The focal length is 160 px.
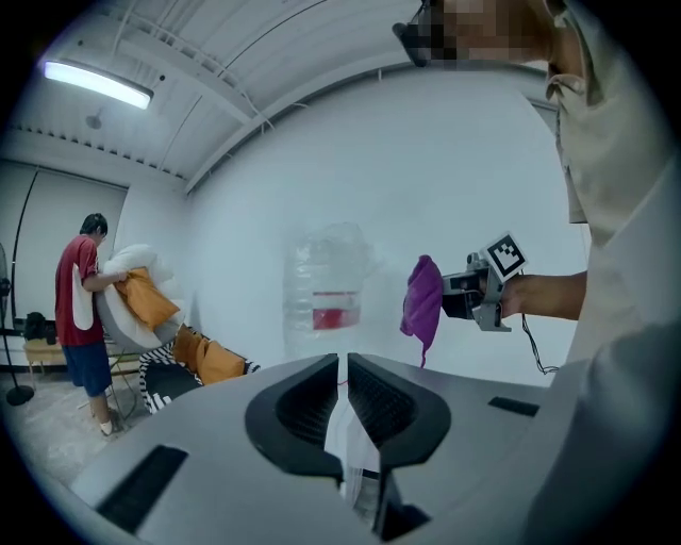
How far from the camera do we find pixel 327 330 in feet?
1.335

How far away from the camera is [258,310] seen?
3.208 feet

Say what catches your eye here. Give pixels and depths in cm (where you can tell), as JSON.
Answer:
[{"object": "bottle", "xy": [326, 286], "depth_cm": 42.2}, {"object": "cloth", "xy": [422, 302]}]

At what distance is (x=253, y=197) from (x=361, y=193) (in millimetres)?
911

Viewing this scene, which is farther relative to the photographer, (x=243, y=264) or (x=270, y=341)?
(x=243, y=264)

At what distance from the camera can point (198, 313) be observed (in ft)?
4.532

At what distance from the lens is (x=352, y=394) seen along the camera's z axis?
9.5 cm

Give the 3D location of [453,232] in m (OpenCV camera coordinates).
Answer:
(0.458, -0.164, 0.564)

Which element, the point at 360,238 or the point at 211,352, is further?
the point at 211,352

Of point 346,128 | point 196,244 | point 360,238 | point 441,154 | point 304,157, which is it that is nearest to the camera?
point 360,238

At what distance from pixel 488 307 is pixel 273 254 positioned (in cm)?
101.1

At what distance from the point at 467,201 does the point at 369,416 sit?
797mm

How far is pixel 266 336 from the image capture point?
0.927 m

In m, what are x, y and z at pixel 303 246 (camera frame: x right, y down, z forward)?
(-0.105, -0.075, 0.444)

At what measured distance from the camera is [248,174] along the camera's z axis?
122.9cm

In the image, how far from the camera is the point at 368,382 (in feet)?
0.260

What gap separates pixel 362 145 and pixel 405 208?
0.486 metres

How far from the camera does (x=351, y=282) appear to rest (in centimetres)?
47.0
